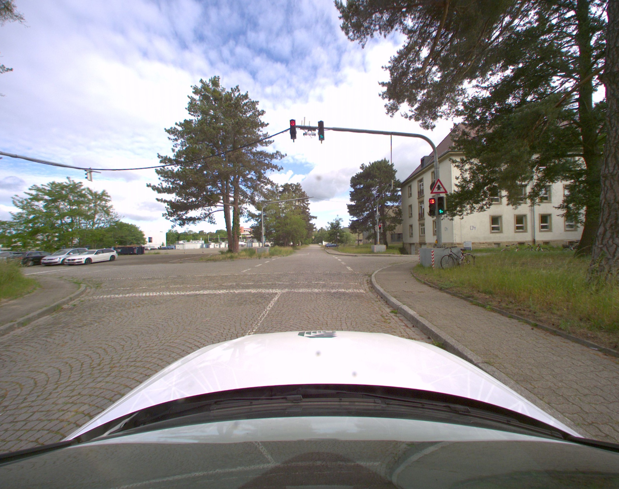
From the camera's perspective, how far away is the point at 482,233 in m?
28.1

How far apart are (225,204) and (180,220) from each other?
7289mm

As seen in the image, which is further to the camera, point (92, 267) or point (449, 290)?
point (92, 267)

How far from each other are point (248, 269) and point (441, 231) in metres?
27.2

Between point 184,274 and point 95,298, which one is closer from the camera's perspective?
point 95,298

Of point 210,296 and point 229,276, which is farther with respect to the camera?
point 229,276

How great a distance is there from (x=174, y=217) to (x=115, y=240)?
1389 centimetres

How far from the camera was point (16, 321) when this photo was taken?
5.00m

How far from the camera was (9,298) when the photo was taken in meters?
6.93

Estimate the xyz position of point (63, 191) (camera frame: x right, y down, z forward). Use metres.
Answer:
(-31.66, -6.49, 29.27)

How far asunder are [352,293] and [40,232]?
130ft

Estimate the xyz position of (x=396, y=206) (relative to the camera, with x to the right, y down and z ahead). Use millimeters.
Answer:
(16442, -7271, 46338)

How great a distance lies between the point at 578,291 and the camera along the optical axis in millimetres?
3833

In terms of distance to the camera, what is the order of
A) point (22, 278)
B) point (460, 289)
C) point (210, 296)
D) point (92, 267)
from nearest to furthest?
point (460, 289), point (210, 296), point (22, 278), point (92, 267)

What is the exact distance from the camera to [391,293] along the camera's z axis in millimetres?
6544

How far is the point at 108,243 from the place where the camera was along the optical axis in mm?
35895

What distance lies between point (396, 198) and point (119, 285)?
124ft

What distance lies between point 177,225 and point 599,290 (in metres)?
33.1

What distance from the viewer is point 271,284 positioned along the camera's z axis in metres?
8.84

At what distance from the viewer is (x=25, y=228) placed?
2654 cm

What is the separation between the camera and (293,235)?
190 feet

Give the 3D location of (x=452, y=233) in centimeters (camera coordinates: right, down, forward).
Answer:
(1711, -121, 2864)

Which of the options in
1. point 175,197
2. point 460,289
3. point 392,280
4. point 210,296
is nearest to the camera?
point 460,289
